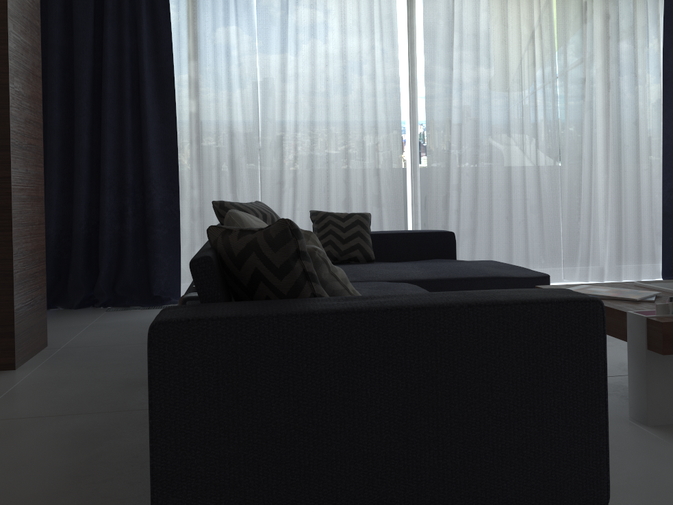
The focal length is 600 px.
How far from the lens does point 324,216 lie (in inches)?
155

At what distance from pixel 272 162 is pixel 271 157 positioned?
3 centimetres

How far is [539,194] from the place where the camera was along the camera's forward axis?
480 cm

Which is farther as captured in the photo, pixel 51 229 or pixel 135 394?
pixel 51 229

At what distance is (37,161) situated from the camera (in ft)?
9.98

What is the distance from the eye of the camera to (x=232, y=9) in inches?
174

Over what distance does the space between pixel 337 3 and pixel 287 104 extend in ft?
2.88

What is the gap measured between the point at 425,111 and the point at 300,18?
3.94 ft

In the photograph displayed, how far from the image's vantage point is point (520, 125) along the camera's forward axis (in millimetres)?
4764

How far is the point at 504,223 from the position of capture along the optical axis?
4.81 meters

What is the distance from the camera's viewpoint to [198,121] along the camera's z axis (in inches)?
173

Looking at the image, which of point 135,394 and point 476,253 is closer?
point 135,394

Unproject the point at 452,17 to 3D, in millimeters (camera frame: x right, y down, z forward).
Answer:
(899, -1819, 4561)

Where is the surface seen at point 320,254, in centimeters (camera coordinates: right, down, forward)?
(-4, 0, 161)

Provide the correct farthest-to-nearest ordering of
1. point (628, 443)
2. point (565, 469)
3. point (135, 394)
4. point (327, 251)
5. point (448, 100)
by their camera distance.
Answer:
point (448, 100) > point (327, 251) > point (135, 394) > point (628, 443) > point (565, 469)

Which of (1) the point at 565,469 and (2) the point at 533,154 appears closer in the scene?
(1) the point at 565,469

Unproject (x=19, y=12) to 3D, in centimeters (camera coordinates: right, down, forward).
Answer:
(-150, -113, 277)

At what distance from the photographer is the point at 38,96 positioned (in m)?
3.04

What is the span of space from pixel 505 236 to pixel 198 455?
3.94 m

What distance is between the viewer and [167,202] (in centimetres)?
440

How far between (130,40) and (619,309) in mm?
3717

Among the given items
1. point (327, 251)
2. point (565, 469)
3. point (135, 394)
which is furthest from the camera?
point (327, 251)

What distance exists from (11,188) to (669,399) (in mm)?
2723
